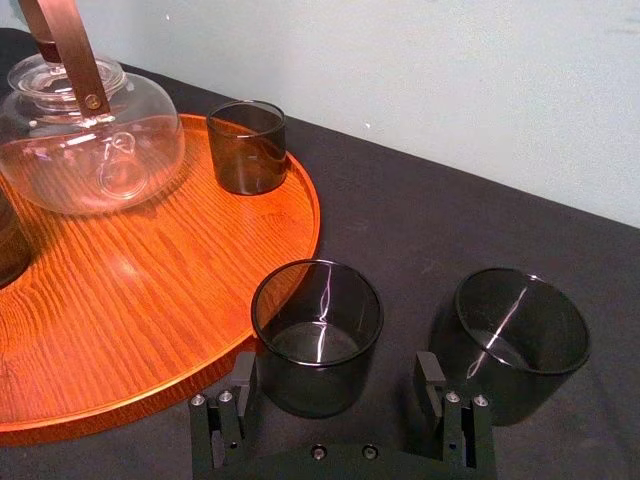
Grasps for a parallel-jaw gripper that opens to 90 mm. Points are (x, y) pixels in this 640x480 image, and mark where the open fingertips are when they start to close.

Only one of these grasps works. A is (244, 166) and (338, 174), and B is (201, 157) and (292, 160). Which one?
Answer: B

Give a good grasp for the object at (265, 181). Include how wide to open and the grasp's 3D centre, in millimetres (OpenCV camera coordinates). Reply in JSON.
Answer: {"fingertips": [[198, 151], [297, 146]], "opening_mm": 87, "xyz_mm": [-65, -86, 349]}

